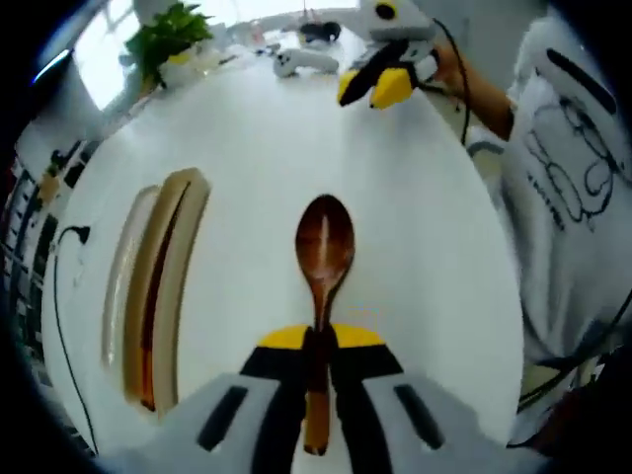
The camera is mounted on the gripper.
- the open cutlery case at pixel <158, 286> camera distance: 12 cm
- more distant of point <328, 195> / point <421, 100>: point <421, 100>
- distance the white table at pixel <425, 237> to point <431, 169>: 8 cm
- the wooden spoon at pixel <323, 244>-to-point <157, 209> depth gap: 2 cm
